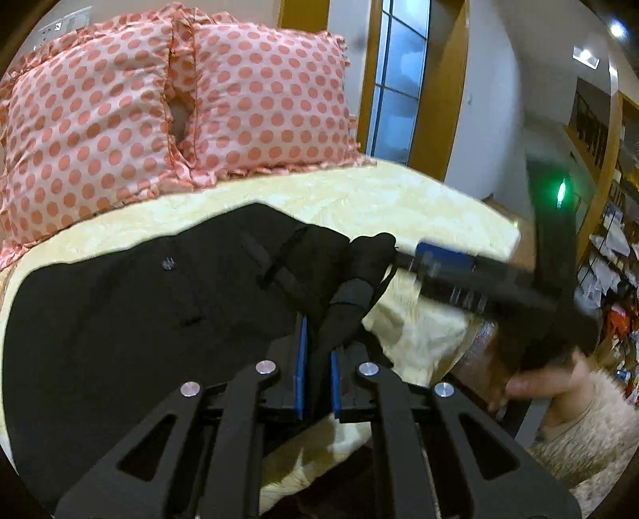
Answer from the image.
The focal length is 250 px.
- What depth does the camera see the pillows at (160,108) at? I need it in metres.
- It's about 0.330 m away.
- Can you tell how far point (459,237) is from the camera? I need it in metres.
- 0.329 m.
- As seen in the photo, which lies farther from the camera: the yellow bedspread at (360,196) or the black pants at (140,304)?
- The yellow bedspread, by depth.
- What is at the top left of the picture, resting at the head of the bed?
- Pink polka-dot pillows with ruffled edges are there.
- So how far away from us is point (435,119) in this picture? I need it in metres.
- It's about 1.399 m away.
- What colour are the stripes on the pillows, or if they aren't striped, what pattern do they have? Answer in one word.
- Dots
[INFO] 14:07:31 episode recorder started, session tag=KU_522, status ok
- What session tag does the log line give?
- The session tag in the log line is KU_522.
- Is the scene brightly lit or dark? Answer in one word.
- Bright
